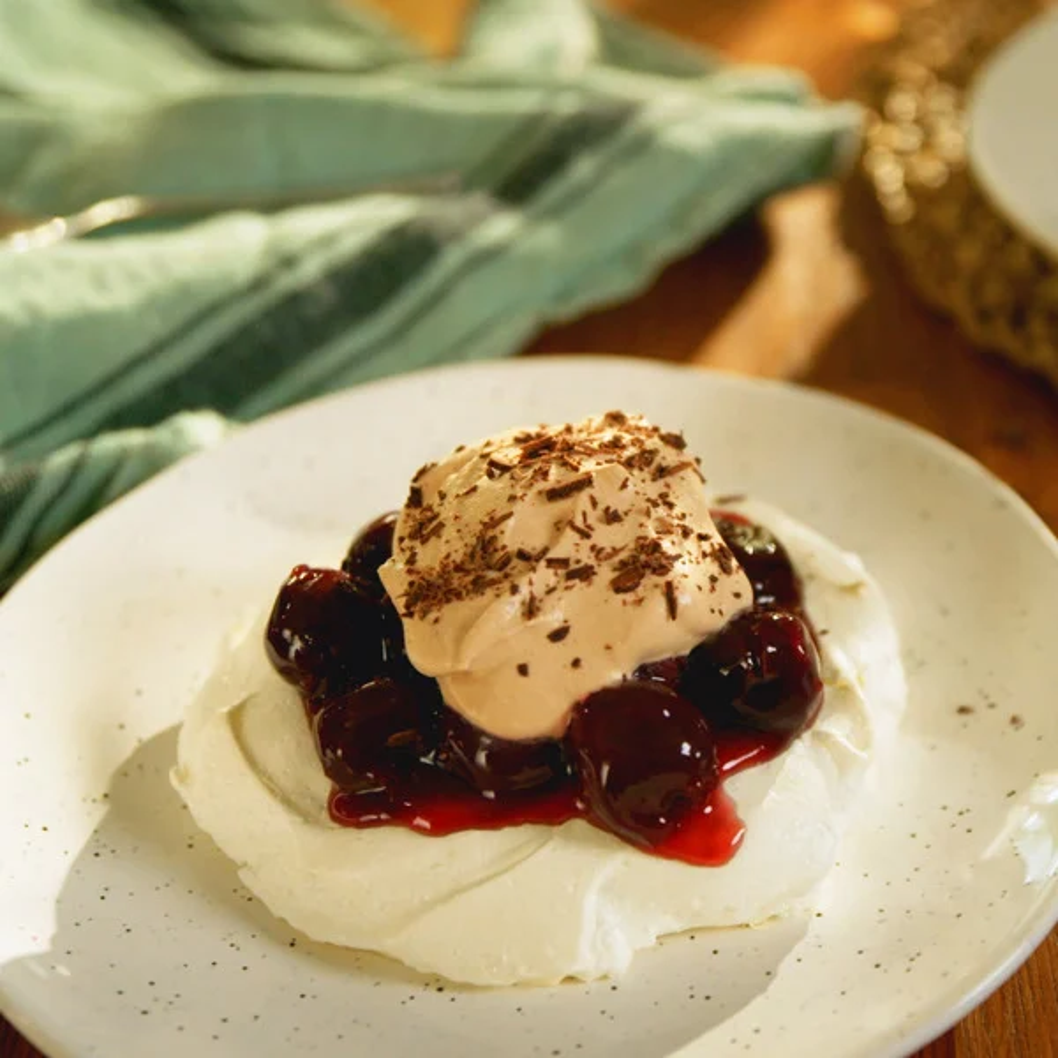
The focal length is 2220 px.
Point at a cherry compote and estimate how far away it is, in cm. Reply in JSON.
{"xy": [610, 729], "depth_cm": 33.6}
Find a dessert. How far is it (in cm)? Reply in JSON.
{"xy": [545, 715], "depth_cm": 34.3}
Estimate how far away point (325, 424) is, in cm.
45.1
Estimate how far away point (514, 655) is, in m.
0.346
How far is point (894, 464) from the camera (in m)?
0.429
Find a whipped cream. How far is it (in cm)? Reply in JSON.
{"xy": [538, 868], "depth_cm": 33.7}
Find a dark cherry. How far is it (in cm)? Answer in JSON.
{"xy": [642, 760], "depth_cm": 33.2}
